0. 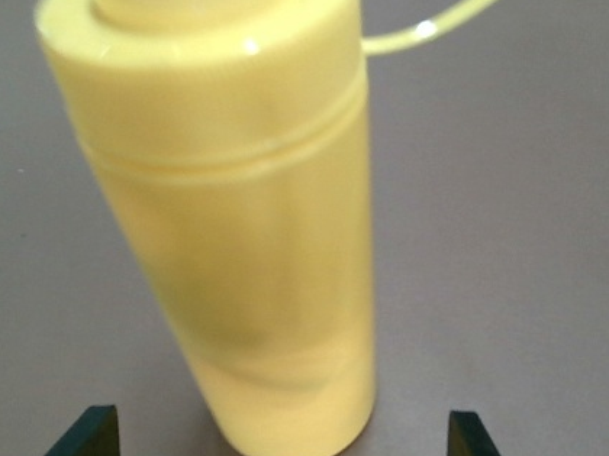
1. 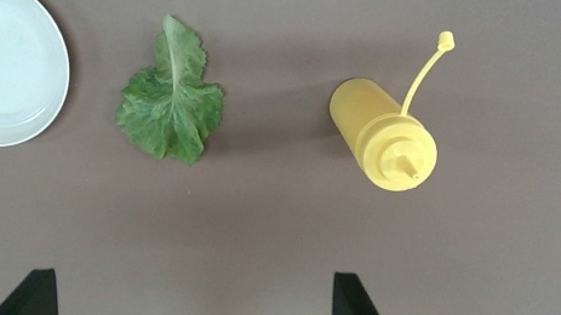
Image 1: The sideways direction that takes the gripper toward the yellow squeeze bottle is right.
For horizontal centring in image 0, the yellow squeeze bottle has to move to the right.
